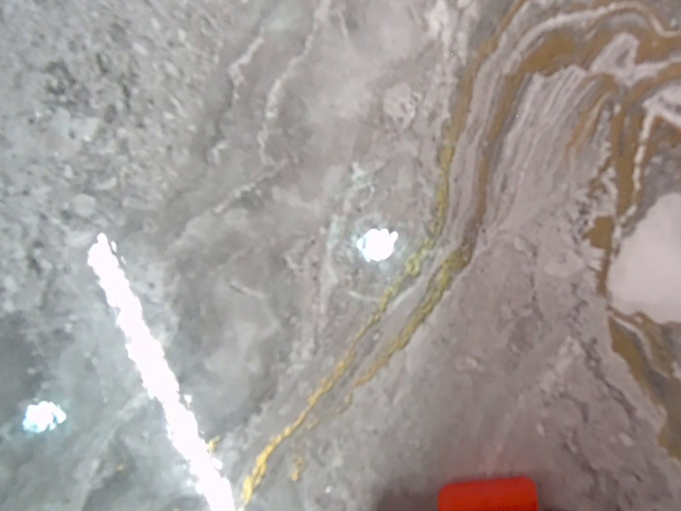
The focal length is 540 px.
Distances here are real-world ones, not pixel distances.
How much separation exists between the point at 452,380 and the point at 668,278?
42 mm

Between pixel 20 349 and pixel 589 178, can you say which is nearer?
pixel 589 178

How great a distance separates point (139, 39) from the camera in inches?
4.03

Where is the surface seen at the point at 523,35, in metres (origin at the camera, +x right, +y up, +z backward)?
(0.032, 0.035, -0.087)

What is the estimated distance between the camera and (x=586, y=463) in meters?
0.09

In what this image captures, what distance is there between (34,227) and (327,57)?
5.9cm

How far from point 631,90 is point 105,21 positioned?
0.09 metres

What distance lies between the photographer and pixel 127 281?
106 mm

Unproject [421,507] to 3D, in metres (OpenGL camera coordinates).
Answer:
(0.016, -0.042, -0.097)

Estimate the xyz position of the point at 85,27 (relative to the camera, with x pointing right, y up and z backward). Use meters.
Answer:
(-0.043, 0.037, -0.104)

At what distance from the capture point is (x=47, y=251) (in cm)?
10.9

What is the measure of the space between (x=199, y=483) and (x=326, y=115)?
0.217 feet

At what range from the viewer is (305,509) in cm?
10.2

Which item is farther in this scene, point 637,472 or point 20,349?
point 20,349

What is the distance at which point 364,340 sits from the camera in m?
0.10

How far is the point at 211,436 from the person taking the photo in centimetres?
10.5

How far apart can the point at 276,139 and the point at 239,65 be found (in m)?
0.01

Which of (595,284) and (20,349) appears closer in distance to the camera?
(595,284)

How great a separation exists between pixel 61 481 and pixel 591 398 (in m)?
0.10

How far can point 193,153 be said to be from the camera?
0.10 meters

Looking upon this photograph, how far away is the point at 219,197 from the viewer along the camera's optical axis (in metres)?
0.10
